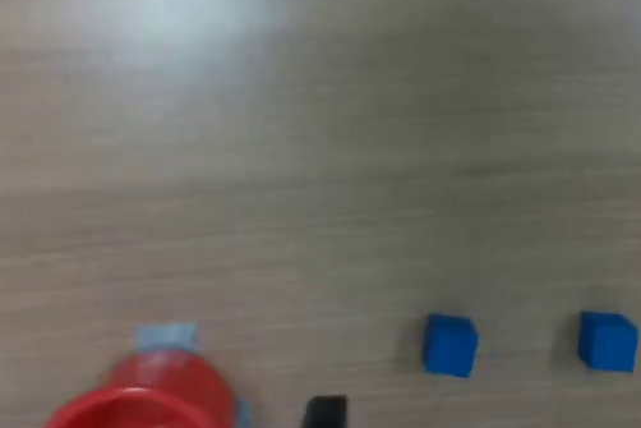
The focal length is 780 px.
- If the arm was aimed at the red cup but stopped at the blue cube at <452, 337>, on which side of its target did it miss, right or left?
= right
- Which way should the gripper drift, left or right, to steer clear of the red cup?
= right
